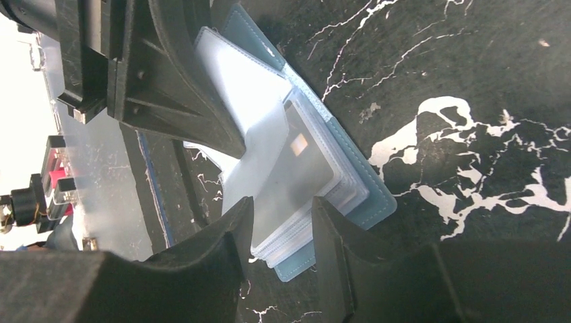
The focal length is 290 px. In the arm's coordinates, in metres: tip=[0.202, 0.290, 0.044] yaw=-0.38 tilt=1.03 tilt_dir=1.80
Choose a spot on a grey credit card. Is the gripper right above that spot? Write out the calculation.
Grey credit card: pixel (296, 168)
Spot straight below the gripper: (304, 196)
Offset right in the picture ≈ -0.006 m
Offset up in the picture ≈ 0.016 m
Picture right, in the arm's axes = (cos(yaw), sin(yaw)) = (cos(-0.38), sin(-0.38)) = (0.929, -0.371)
Picture up, in the arm's axes = (-sin(yaw), cos(yaw)) = (0.371, 0.929)
Move = offset right · picture right + offset up · picture up = -0.006 · (0.929, -0.371) + 0.016 · (0.371, 0.929) = (0.000, 0.017) m
New position = tip + move = (0.202, 0.290) + (0.000, 0.017) = (0.202, 0.307) m
Length of the move = √(0.000² + 0.017²) = 0.017 m
Lined up (within 0.02 m)? 0.017 < 0.02, so yes
